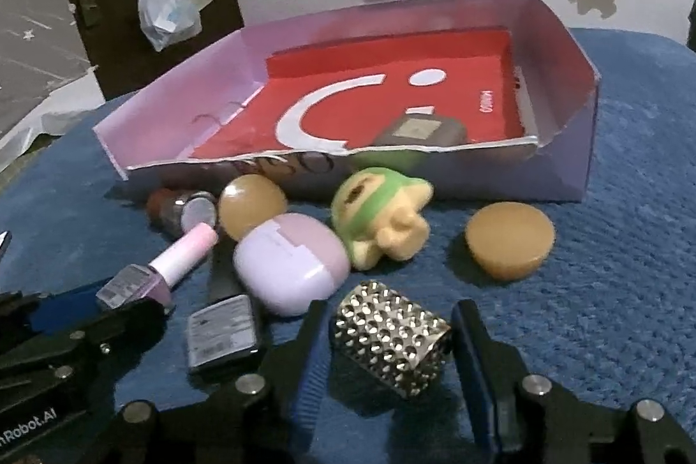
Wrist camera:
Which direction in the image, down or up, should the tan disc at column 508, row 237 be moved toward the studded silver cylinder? Down
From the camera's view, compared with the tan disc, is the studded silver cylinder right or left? Left
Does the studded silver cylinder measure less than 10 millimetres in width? No
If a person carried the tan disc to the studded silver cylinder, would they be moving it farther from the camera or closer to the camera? Closer
